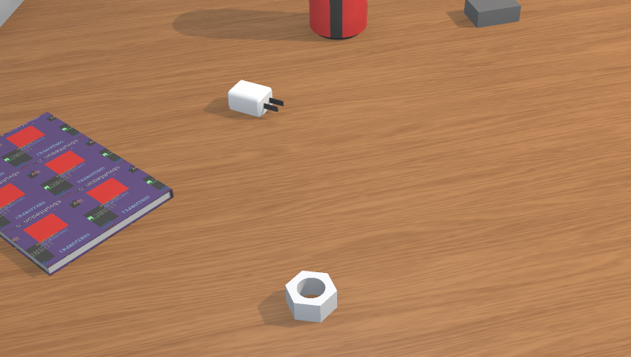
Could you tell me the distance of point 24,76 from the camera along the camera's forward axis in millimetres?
1043

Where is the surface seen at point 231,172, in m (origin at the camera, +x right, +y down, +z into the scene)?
(-0.086, -0.007, 0.884)

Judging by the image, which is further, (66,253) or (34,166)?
(34,166)

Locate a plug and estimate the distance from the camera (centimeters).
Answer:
(252, 99), 94.8 centimeters

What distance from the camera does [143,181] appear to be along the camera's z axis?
0.86 metres

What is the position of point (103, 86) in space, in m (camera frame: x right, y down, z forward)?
(-0.253, -0.110, 1.022)

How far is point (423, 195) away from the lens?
33.33 inches

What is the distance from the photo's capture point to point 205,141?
3.045 ft

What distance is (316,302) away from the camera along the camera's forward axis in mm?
710

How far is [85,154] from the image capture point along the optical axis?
897 mm

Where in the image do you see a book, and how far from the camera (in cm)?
[67,193], 84.7 cm

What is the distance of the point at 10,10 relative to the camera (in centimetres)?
116.5

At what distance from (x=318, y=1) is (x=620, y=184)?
1.422 feet

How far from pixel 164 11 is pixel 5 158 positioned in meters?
0.36

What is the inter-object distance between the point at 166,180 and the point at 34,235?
5.65 inches

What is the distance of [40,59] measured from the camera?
1076 mm

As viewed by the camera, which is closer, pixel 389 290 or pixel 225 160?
pixel 389 290

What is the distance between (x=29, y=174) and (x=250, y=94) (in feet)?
0.82

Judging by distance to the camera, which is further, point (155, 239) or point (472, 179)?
point (472, 179)
